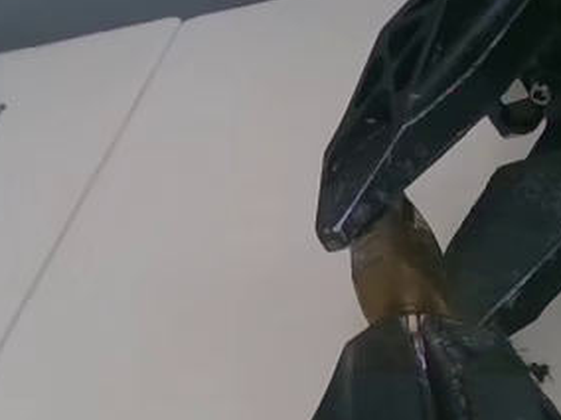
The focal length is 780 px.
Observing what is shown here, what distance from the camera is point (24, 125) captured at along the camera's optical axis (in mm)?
516

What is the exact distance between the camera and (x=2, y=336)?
0.343m

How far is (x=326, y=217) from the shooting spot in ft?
0.346

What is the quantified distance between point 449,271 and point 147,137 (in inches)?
13.88

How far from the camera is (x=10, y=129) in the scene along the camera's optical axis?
51.7 centimetres

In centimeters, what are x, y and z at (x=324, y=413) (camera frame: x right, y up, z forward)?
(0.4, -2.0, 7.5)

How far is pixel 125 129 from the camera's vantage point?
0.473 m

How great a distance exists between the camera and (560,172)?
0.429 feet

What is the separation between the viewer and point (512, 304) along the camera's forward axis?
0.112m

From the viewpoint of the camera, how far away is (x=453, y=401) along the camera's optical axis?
0.071 metres

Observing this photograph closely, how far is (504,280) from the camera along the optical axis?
115mm

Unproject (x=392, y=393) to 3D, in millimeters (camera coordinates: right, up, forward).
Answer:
(11, -18, 74)

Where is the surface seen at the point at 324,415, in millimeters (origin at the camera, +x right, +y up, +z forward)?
(4, -20, 74)

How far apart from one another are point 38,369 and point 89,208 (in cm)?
11.2
